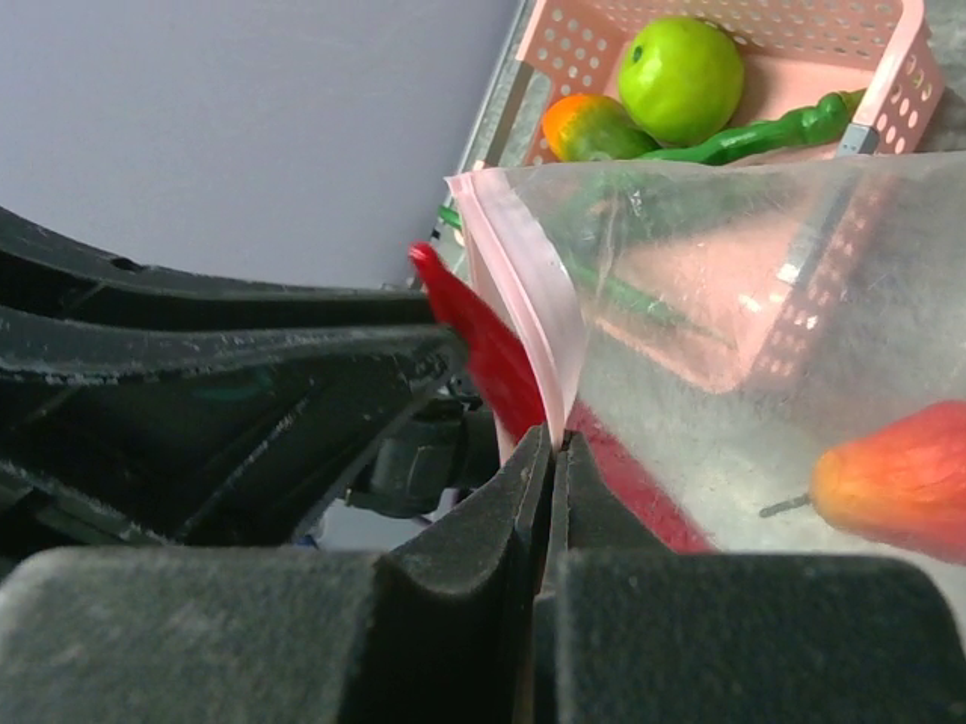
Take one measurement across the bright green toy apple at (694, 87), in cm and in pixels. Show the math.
Real size ≈ 7.8 cm
Edges: (627, 53), (736, 108)
Apparent size = √((736 - 627)² + (108 - 53)²) = 122 px
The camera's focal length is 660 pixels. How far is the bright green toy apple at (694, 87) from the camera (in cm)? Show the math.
Distance = focal length · real size / apparent size = 660 · 7.8 / 122 = 42.2 cm
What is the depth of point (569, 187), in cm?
18.9
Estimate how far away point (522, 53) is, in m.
0.489
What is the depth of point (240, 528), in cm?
16.2
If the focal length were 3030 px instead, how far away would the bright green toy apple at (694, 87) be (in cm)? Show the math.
Distance = focal length · real size / apparent size = 3030 · 7.8 / 122 = 193.7 cm
